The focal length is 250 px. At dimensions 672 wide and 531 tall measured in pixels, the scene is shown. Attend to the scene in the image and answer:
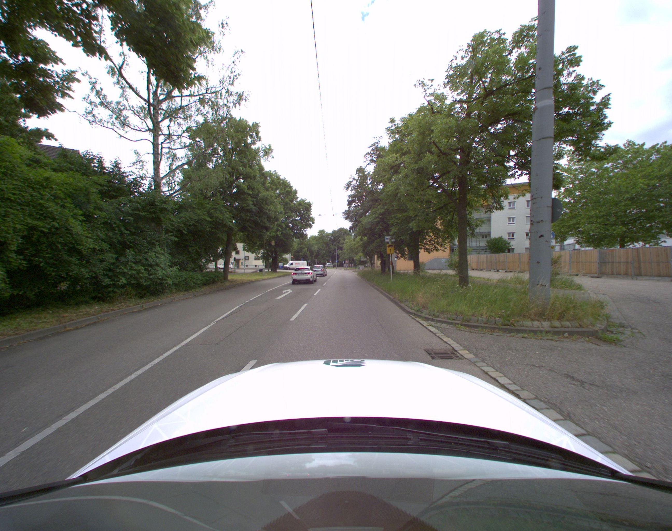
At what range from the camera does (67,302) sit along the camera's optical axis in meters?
8.23

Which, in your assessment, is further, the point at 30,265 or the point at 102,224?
the point at 102,224

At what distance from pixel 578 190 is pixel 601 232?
17.6 feet

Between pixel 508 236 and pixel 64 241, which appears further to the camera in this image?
pixel 508 236

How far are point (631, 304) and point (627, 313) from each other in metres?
1.83

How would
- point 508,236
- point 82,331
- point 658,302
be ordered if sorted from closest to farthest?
point 82,331 → point 658,302 → point 508,236

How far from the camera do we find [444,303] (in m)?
7.12

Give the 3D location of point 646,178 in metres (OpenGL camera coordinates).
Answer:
(27.76, 7.61, -22.78)

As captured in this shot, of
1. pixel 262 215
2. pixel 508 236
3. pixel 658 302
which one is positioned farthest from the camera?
pixel 508 236

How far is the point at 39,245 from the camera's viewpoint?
660 cm

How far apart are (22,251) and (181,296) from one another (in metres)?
6.35

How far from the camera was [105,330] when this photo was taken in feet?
21.4

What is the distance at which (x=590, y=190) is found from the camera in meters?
26.3

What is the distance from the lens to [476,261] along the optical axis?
36046 millimetres

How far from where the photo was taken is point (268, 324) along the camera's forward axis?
6703 millimetres

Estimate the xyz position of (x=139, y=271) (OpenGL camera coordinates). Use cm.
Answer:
(-814, -30, -1019)

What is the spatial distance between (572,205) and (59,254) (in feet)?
132

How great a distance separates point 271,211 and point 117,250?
11.3 meters

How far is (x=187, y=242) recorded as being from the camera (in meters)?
14.6

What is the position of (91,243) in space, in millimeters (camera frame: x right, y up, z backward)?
(-7599, 604, -7667)

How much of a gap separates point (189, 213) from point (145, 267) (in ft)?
18.2

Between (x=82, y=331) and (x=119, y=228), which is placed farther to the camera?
(x=119, y=228)

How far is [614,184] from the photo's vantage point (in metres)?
24.4
